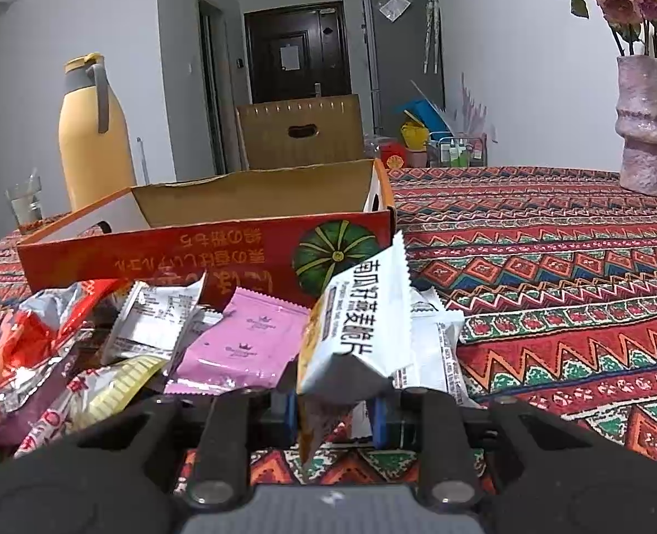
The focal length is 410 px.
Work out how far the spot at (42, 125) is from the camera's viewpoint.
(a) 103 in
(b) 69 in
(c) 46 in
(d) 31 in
a

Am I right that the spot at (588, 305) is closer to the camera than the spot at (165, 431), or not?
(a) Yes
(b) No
b

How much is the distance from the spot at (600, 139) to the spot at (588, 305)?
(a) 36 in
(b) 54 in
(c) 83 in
a

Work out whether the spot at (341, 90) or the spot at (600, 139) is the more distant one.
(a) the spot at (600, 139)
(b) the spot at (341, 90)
b

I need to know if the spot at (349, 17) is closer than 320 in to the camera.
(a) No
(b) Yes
b

